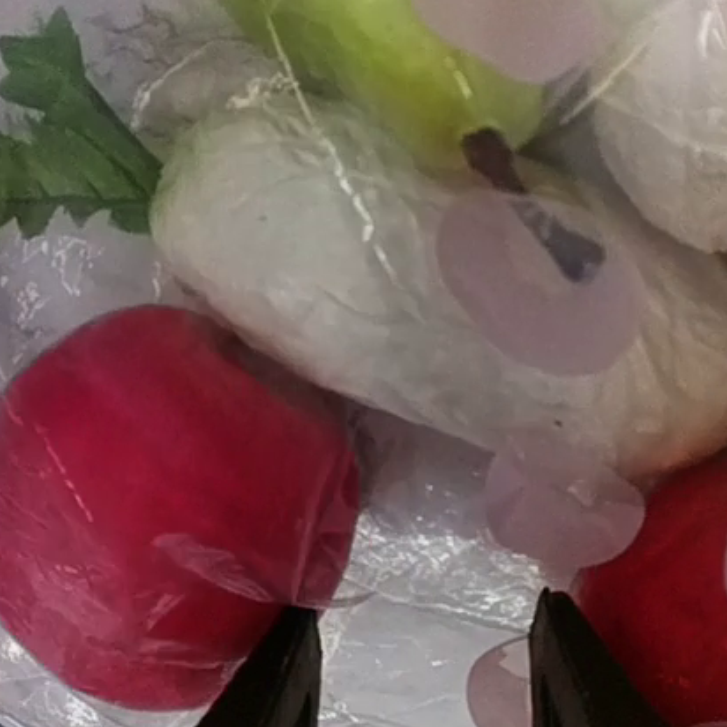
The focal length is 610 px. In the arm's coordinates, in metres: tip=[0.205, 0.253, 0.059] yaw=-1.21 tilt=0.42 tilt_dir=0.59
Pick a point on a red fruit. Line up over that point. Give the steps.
Red fruit: at (156, 500)
Going straight down, the gripper lands at: (442, 519)
Gap right in the picture ≈ -0.037 m
Gap up in the picture ≈ 0.028 m
Picture right, in the arm's axes = (cos(yaw), sin(yaw)) = (cos(-1.21), sin(-1.21)) = (0.353, -0.936)
Picture up, in the arm's axes = (-sin(yaw), cos(yaw)) = (0.936, 0.353)
Move = gap right * picture right + gap up * picture up = -0.037 * (0.353, -0.936) + 0.028 * (0.936, 0.353) = (0.013, 0.045) m
Goal = tip + move = (0.205, 0.253) + (0.013, 0.045) = (0.218, 0.298) m
Distance to move = sqrt(0.013^2 + 0.045^2) = 0.047 m
Lined up before moving (within 0.02 m)? 0.047 >= 0.02, so no
